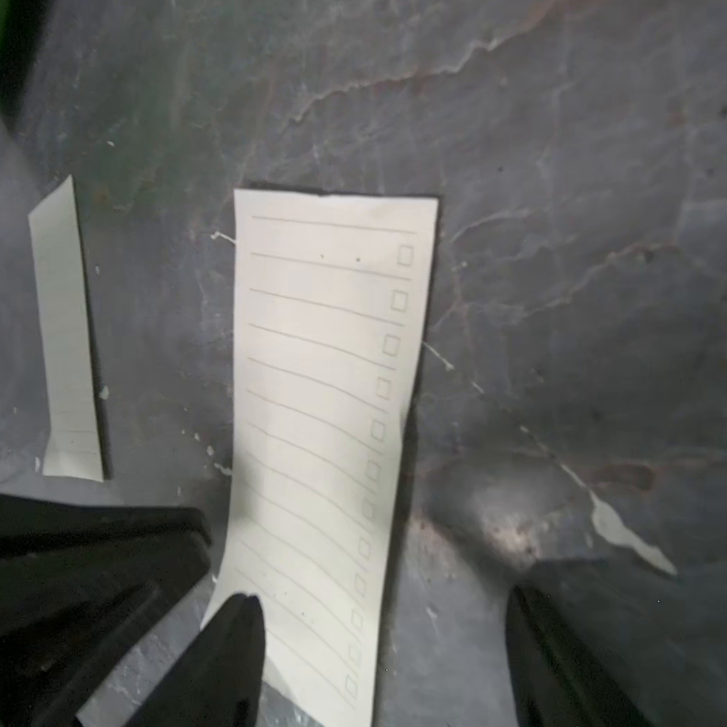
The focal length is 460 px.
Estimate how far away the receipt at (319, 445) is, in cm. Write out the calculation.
True span: about 14.2 cm
Endpoints: (302, 708), (336, 196)
Span in the image = sqrt((336 - 302)^2 + (708 - 196)^2) = 513 px
Distance from the camera = focal length * true span / span in the image = 460 * 14.2 / 513 = 12.7 cm
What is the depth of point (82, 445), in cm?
23.7
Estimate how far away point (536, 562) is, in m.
0.094
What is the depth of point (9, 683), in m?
0.127
